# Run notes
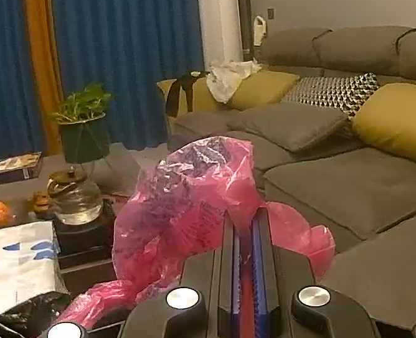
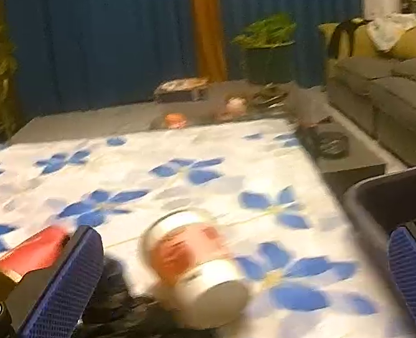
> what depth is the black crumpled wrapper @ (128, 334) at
~0.23m
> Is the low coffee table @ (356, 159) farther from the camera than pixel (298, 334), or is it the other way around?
The low coffee table @ (356, 159)
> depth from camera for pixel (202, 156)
~0.58m
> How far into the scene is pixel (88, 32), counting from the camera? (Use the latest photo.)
~3.17m
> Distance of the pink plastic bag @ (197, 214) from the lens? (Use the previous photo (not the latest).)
~0.13m
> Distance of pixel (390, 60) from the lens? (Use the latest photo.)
~2.32m
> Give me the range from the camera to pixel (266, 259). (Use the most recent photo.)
~0.35m
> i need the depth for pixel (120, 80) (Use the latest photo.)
~3.37m
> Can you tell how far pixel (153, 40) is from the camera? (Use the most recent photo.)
~3.24m
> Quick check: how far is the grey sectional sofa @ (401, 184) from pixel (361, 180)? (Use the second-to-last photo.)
~0.15m
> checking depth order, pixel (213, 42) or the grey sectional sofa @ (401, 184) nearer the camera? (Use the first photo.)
The grey sectional sofa @ (401, 184)
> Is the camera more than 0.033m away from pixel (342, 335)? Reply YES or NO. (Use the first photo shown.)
YES
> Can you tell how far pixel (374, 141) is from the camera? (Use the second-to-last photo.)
~1.55m
